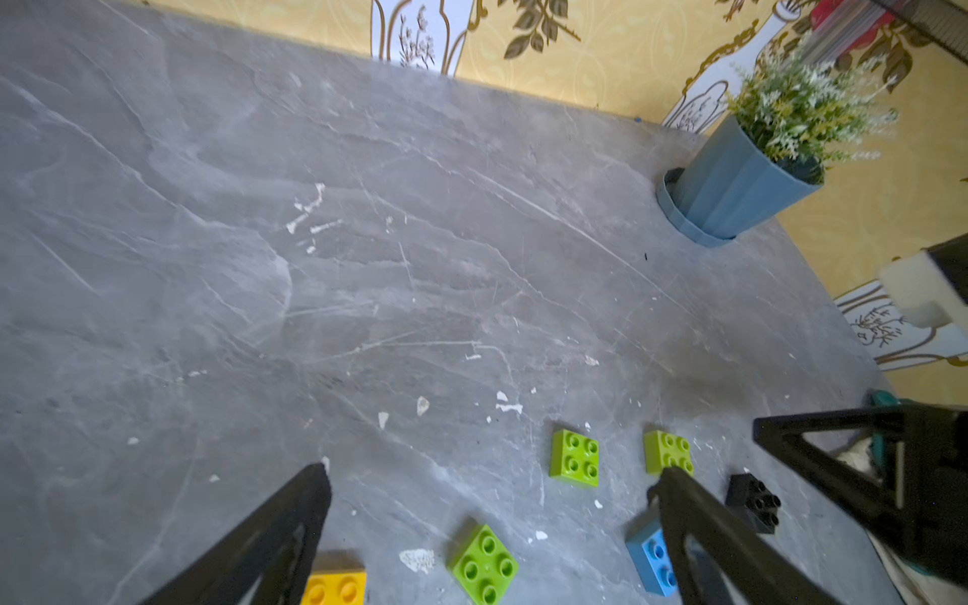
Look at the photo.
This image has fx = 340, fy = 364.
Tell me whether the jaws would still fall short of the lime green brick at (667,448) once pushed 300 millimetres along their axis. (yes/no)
No
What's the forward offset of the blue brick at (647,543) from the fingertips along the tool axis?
~80 millimetres
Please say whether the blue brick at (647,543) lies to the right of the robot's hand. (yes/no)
Yes
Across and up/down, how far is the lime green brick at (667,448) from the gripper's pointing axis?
Right 156 millimetres, down 154 millimetres
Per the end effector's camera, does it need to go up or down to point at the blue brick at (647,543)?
Down
